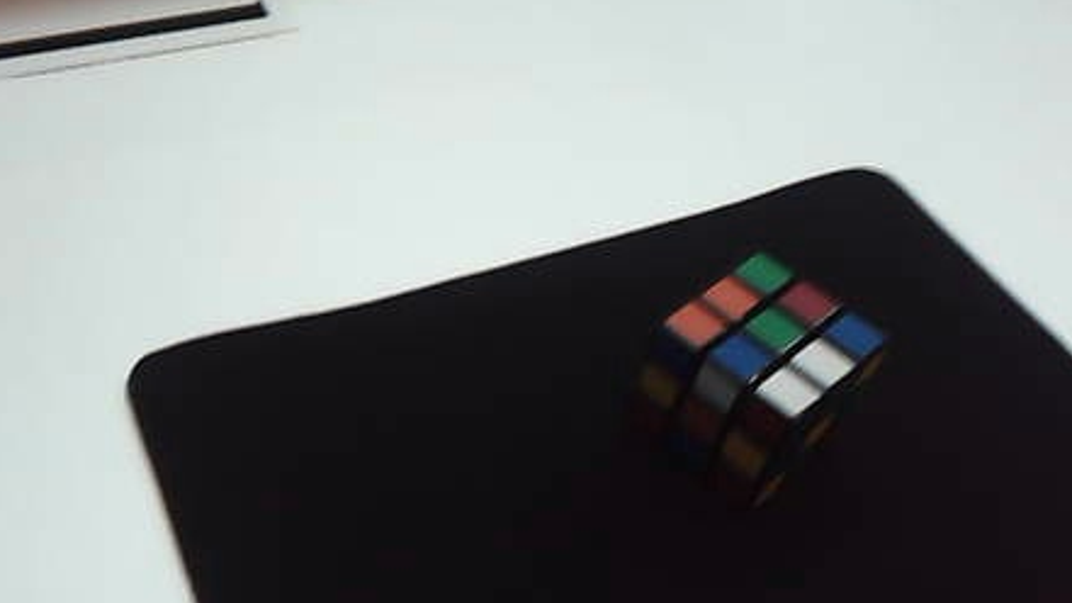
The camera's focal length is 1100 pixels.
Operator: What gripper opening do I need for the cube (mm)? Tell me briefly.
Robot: 69 millimeters
